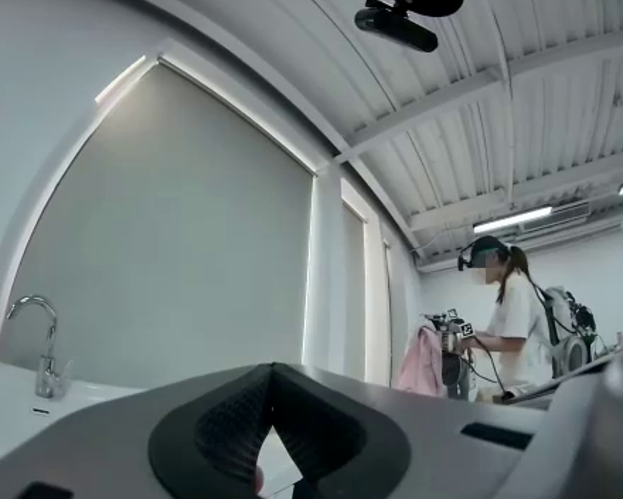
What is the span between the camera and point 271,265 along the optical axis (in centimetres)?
127.0

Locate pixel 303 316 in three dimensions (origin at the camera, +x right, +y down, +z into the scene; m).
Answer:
(-0.045, 0.454, 1.399)

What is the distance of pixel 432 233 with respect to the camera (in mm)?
3333

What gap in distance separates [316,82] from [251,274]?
1566mm

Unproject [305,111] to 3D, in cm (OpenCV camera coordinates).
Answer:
(-1.7, -109.8, 155.3)

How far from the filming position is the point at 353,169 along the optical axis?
7.639 feet

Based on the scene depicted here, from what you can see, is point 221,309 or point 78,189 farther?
point 221,309

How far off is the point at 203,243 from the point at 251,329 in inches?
20.25

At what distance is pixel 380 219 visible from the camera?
2705 millimetres

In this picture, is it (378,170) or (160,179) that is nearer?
(160,179)

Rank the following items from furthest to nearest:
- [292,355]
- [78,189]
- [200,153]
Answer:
[292,355]
[200,153]
[78,189]

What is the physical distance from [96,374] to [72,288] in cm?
32.7

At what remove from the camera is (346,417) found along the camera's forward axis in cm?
5.5

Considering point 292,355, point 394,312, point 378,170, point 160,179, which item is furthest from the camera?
point 394,312

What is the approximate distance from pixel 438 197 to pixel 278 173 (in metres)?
2.264

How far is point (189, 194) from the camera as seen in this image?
36.67 inches

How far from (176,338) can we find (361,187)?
2303mm

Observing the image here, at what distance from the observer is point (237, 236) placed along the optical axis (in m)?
1.116

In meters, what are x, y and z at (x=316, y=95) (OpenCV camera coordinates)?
(0.084, -1.279, 1.594)

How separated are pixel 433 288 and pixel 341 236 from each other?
2825 mm

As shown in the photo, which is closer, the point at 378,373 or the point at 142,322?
the point at 142,322

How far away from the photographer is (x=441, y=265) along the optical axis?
3.679 meters

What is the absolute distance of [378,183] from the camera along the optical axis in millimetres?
2304
